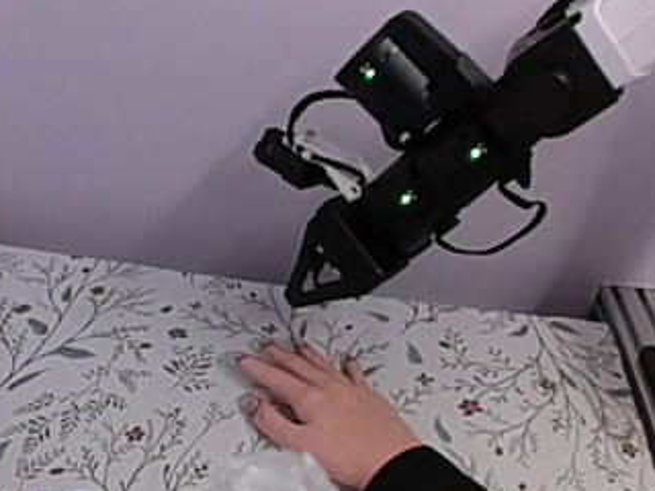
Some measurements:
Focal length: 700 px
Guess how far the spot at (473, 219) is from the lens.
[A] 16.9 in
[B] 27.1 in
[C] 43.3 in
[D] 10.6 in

[B]

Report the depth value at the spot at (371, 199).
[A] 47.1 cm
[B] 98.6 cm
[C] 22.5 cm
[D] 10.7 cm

[A]

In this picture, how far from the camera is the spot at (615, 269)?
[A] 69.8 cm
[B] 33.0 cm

[A]

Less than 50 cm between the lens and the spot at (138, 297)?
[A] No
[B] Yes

[A]

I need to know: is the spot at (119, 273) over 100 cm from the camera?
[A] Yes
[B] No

[B]

